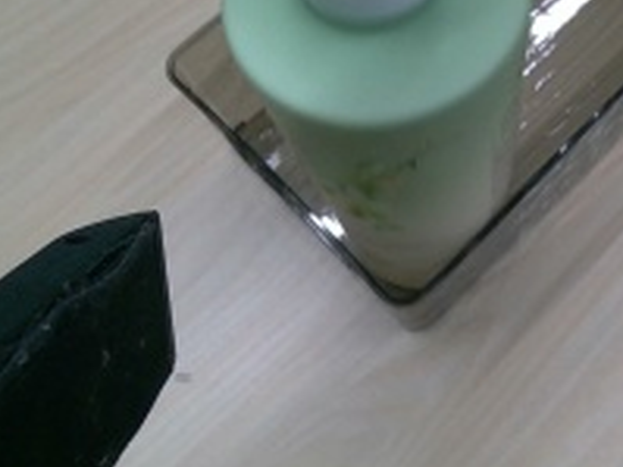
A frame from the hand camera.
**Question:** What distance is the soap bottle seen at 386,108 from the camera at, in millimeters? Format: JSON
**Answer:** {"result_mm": 156}

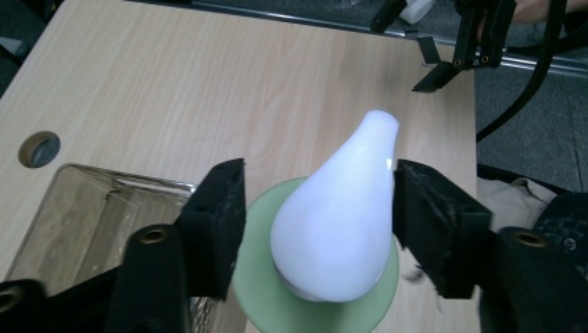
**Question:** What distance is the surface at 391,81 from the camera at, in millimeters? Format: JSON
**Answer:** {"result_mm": 394}

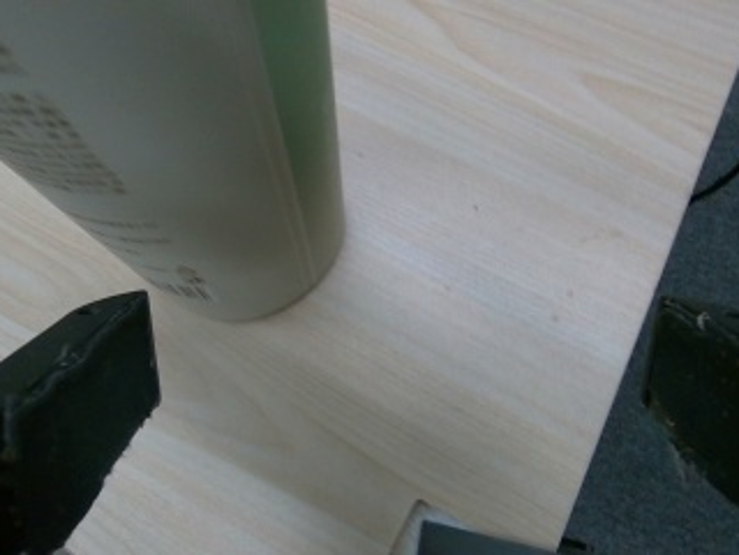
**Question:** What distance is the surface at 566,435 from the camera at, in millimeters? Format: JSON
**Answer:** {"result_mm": 168}

